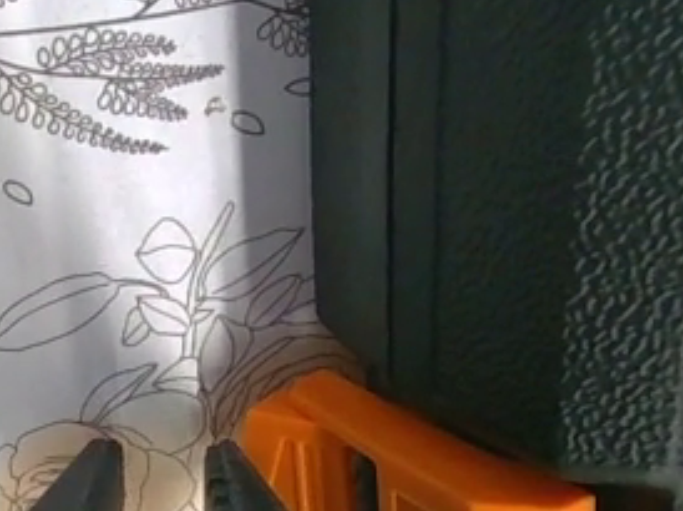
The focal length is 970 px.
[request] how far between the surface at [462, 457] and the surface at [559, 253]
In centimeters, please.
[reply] Approx. 3.1 centimeters
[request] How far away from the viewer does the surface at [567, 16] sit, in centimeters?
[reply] Approx. 9.4 centimeters
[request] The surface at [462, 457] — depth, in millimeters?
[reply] Approx. 116 millimeters
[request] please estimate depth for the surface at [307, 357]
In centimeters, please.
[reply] Approx. 15.6 centimeters
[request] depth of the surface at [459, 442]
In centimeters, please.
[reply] Approx. 11.9 centimeters
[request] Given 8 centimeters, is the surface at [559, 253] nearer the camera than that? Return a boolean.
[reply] False
